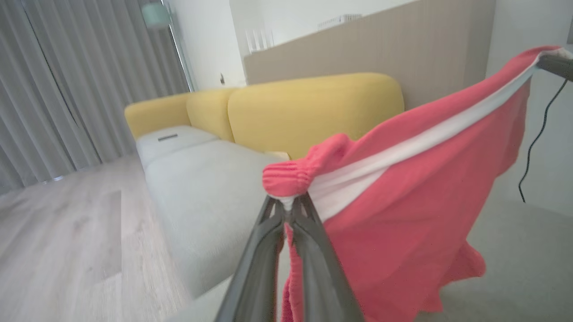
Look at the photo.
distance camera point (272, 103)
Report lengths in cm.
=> 107.9 centimeters
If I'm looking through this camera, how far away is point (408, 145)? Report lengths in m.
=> 0.115 meters
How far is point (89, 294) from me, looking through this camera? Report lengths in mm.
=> 900 millimeters
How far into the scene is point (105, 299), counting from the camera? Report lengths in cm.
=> 86.6 centimeters
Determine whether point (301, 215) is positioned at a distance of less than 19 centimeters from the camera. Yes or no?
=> yes
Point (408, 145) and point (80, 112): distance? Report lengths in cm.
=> 374.1 centimeters
